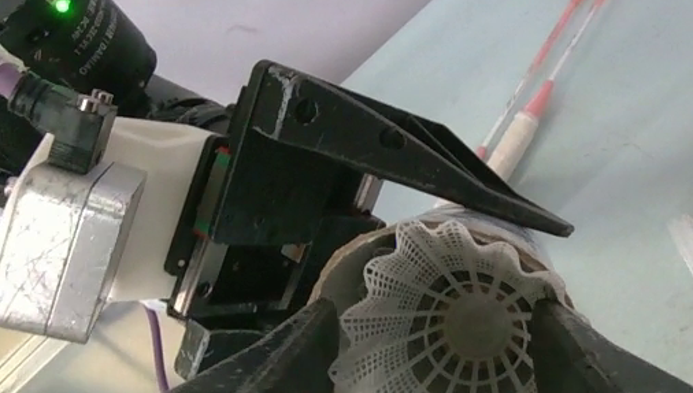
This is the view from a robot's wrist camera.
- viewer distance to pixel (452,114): 63.6cm
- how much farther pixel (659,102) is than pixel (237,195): 29.9cm
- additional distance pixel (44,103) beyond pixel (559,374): 4.6cm
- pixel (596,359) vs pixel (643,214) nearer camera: pixel (596,359)
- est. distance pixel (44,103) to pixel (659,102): 49.2cm
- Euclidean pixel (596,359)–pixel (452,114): 56.1cm
